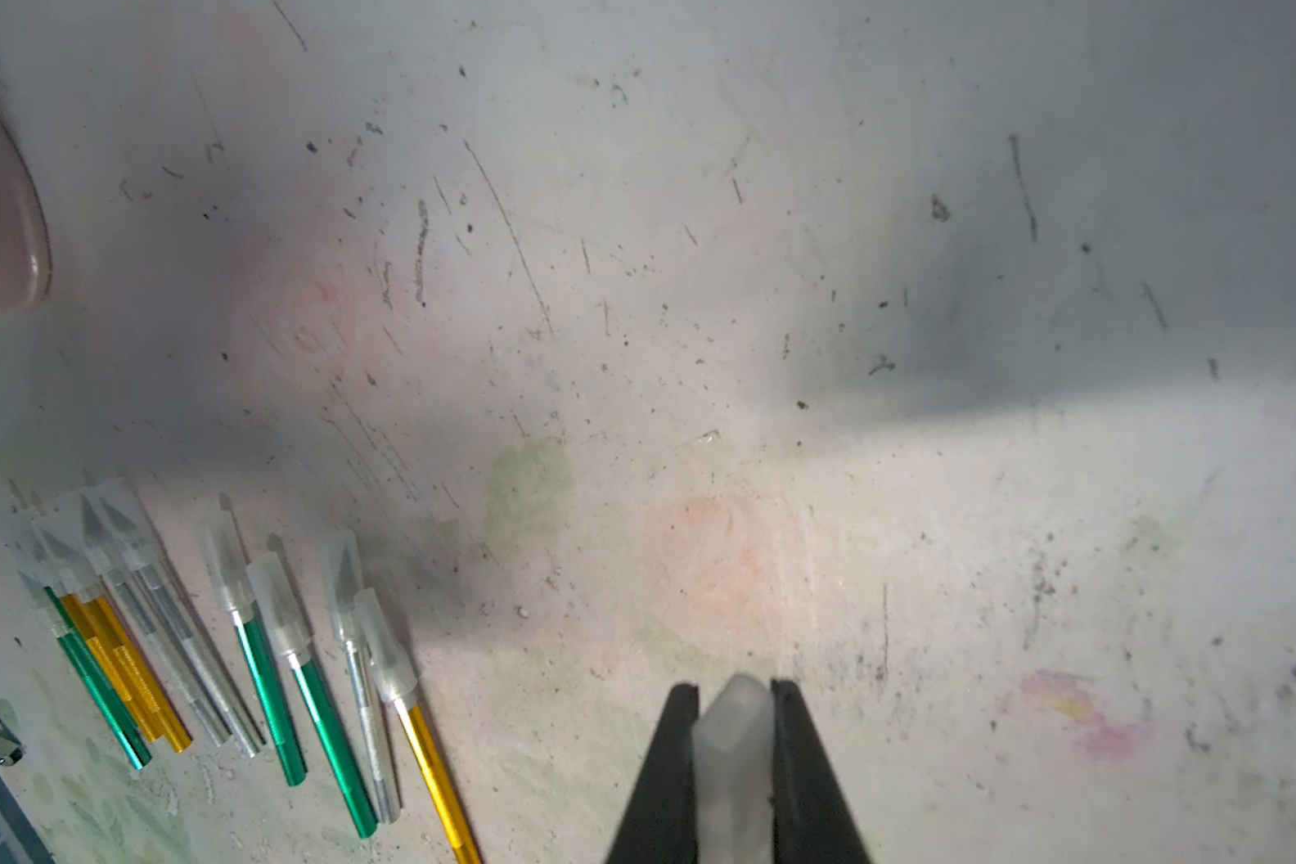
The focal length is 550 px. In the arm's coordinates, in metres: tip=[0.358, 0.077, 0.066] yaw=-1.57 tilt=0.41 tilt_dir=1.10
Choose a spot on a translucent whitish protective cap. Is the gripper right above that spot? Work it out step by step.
Translucent whitish protective cap: at (731, 750)
Going straight down, the gripper lands at: (800, 539)
Gap right in the image ≈ 0.007 m (measured parallel to the ground, though from here the point appears left of the landing spot)
Gap up in the image ≈ 0.008 m (measured parallel to the ground, though from here the point appears below the landing spot)
Image right, in the arm's axes = (cos(yaw), sin(yaw)) = (cos(-1.57), sin(-1.57)) = (0.001, -1.000)
Image up, in the arm's axes = (-sin(yaw), cos(yaw)) = (1.000, 0.001)
Move = gap right * image right + gap up * image up = 0.007 * (0.001, -1.000) + 0.008 * (1.000, 0.001) = (0.008, -0.007) m
New position = tip + move = (0.358, 0.077) + (0.008, -0.007) = (0.366, 0.070) m
Length of the move = sqrt(0.008^2 + (-0.007)^2) = 0.011 m
Lined up (within 0.02 m)? 0.011 < 0.02, so yes
